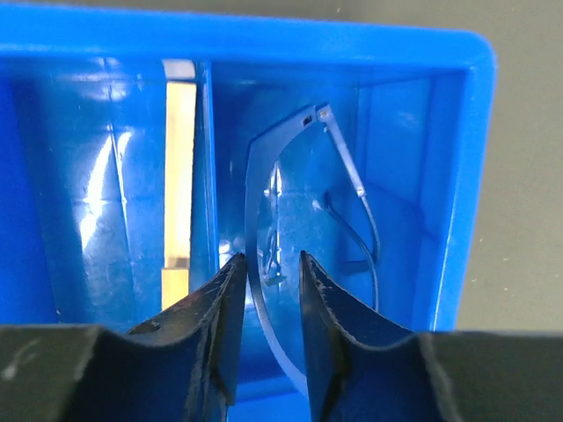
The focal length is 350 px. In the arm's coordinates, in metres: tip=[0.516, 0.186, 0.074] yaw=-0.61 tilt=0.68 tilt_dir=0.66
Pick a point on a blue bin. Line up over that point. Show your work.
Blue bin: at (407, 91)
Where the gripper would land: (255, 233)
Offset right in the picture ≈ 0.057 m
Offset up in the picture ≈ 0.072 m
Picture right, in the arm's axes = (cos(yaw), sin(yaw)) = (cos(-0.61), sin(-0.61)) = (0.820, -0.573)
Picture up, in the arm's axes = (-sin(yaw), cos(yaw)) = (0.573, 0.820)
Move = offset right × picture right + offset up × picture up = 0.057 × (0.820, -0.573) + 0.072 × (0.573, 0.820) = (0.088, 0.026) m
New position = tip + move = (0.516, 0.186) + (0.088, 0.026) = (0.604, 0.212) m
Length of the move = √(0.088² + 0.026²) = 0.092 m
Lined up already (within 0.02 m)? 0.092 ≥ 0.02, so no
